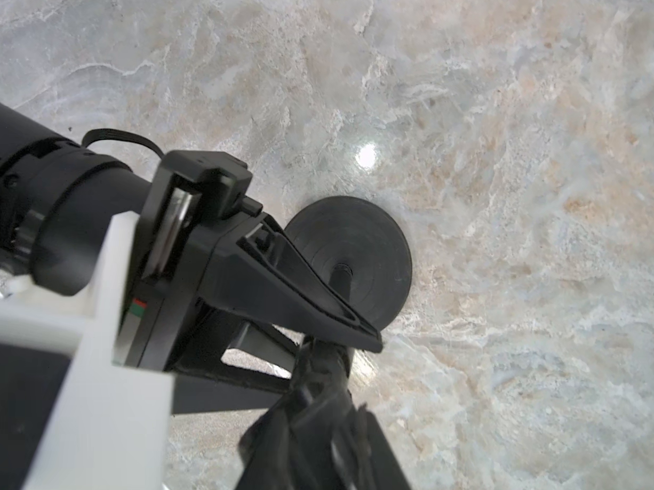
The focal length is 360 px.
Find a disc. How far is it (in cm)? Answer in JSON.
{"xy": [344, 232], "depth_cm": 29.8}
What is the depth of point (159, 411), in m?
0.07
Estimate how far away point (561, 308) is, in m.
0.30
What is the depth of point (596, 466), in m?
0.31
